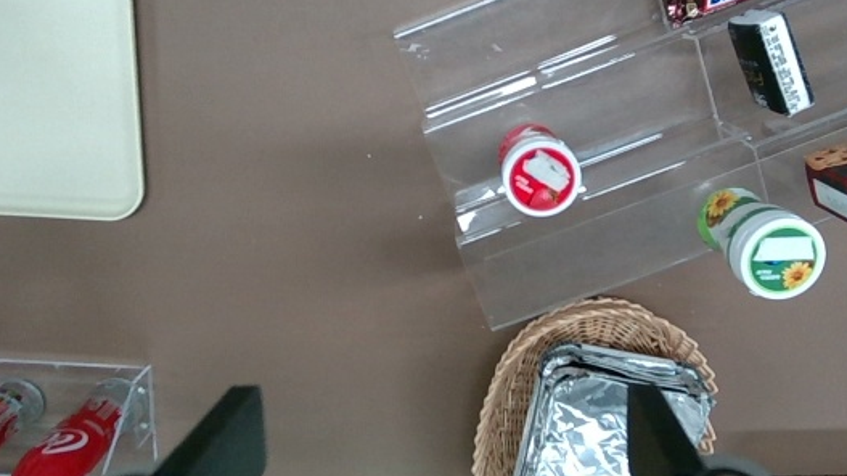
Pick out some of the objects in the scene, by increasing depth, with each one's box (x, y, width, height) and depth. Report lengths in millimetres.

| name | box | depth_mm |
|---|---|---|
| white tub with sunflower | [698, 188, 128, 111] | 366 |
| white cup with red lid | [500, 124, 82, 93] | 408 |

